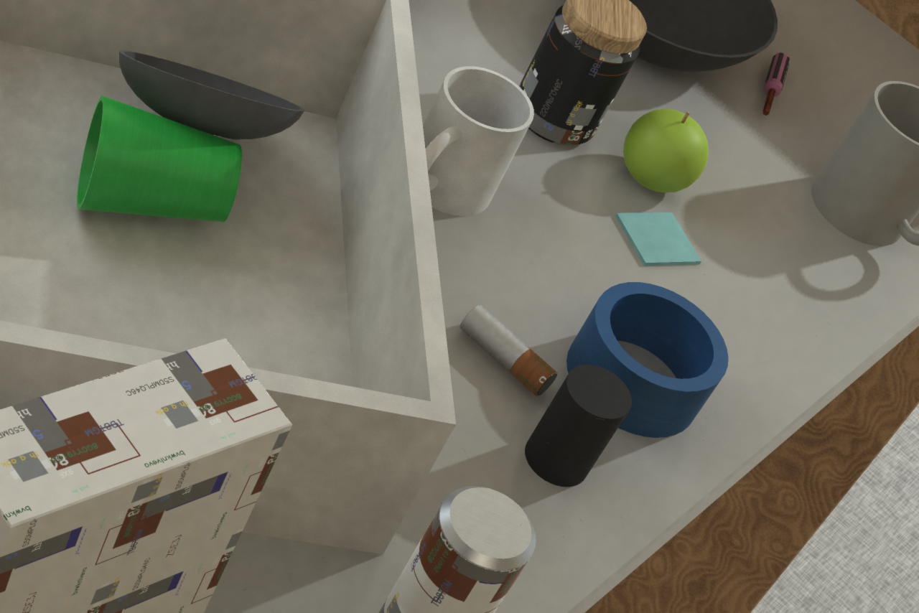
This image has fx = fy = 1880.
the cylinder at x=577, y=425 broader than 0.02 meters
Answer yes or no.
Yes.

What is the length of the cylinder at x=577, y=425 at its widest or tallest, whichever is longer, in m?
About 0.08 meters.

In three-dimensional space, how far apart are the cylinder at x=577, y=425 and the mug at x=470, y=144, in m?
About 0.24 meters.

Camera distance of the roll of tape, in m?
About 1.30 meters.

